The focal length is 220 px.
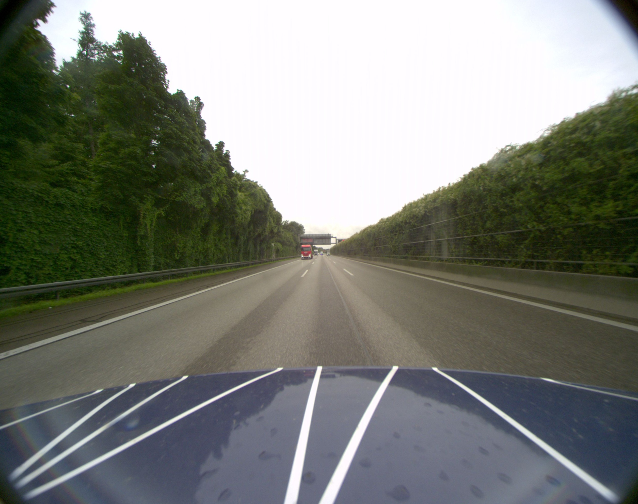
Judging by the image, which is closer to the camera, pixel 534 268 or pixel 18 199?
pixel 534 268

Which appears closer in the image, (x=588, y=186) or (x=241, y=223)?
(x=588, y=186)

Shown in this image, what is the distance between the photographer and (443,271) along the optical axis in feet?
36.9

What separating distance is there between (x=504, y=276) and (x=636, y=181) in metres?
3.61

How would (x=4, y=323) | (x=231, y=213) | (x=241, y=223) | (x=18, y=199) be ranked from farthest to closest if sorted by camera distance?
(x=241, y=223) → (x=231, y=213) → (x=18, y=199) → (x=4, y=323)

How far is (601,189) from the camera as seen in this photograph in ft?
17.6

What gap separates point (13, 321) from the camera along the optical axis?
6.40 meters

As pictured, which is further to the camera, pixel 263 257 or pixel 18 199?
pixel 263 257

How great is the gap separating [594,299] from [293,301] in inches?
299

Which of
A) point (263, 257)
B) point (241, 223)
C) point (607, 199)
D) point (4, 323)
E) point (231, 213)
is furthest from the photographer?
point (263, 257)

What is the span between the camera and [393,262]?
62.5ft

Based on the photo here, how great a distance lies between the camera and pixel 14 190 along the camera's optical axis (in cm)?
834

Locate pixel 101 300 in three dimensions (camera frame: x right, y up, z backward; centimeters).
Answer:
(-881, -184, -902)

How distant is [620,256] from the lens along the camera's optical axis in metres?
4.99

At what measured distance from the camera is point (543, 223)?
268 inches

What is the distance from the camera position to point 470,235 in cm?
1015

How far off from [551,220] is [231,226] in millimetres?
25722

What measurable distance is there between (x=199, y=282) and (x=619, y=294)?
16964 millimetres

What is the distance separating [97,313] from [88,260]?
5.91 m

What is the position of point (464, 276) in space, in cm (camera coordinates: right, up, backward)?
(616, -94, -956)

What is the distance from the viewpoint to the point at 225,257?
25.4 meters

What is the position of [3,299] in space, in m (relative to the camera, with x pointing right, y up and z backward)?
(-9.45, -1.33, -6.68)

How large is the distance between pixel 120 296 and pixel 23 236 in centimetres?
373
